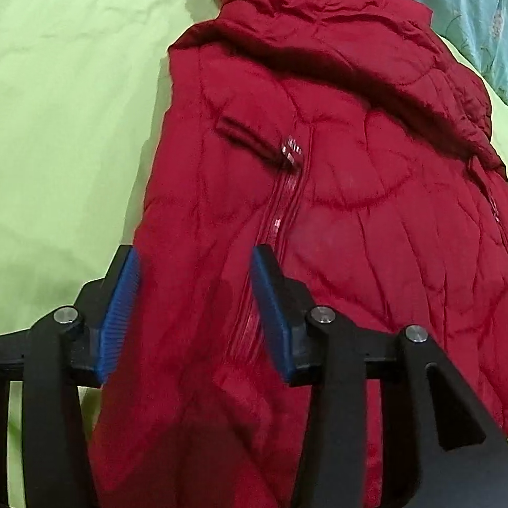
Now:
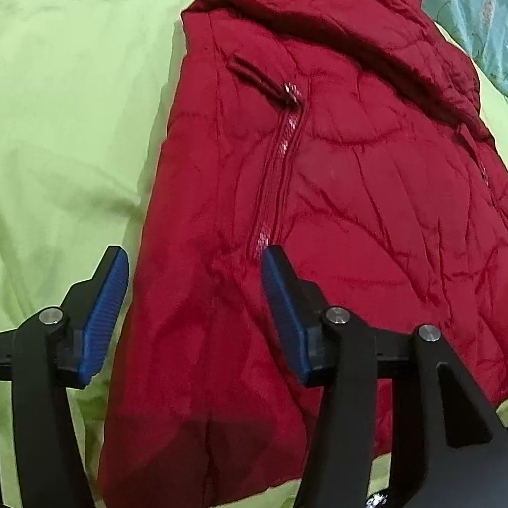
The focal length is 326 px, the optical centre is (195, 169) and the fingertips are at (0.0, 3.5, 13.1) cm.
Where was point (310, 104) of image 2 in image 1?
[310, 161]
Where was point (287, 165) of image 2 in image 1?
[280, 246]
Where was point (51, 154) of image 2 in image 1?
[15, 239]
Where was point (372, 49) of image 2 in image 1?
[382, 86]
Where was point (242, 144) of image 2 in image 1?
[229, 226]
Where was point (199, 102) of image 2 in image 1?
[180, 175]
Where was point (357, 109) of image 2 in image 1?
[364, 160]
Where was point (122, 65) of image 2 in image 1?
[99, 119]
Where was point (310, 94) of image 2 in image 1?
[310, 148]
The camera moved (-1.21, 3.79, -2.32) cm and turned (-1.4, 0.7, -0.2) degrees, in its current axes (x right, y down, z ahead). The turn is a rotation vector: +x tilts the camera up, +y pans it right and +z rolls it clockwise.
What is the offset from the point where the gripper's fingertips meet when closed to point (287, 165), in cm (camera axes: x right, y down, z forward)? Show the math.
In image 1: (280, 246)
Lens distortion: small
Without the rotation = (280, 246) rotated by (1.4, -0.7, 0.2) degrees = (275, 238)
Parallax in y = 238 − 165 = 73 px
Pixels from centre = 238 − 169 = 69 px
Depth = (focal length × move down − pixels from centre × move ahead) ÷ parallax = (326 × 3.79 − 69 × (-2.32)) ÷ 73 = (1235.54 − (-160.08)) ÷ 73 = 1395.62 ÷ 73 = 19.1 cm
Right of the camera ≈ 5.6 cm
Down from the camera ≈ -0.2 cm
From the fingertips = (right, down, depth) − fingertips = (5.6, -0.2, 19.1) − (0.0, 3.5, 13.1) = (5.6, -3.7, 6.0) cm
Between the fingers? no
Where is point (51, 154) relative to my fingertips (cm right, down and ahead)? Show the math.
In image 1: (15, 239)
Lens distortion: too large to triangulate
Depth ≈ 16.2 cm
Right of the camera ≈ -7.7 cm
Down from the camera ≈ -0.8 cm
From the fingertips = (right, down, depth) − fingertips = (-7.7, -0.8, 16.2) − (0.0, 3.5, 13.1) = (-7.7, -4.3, 3.1) cm
Between the fingers? no
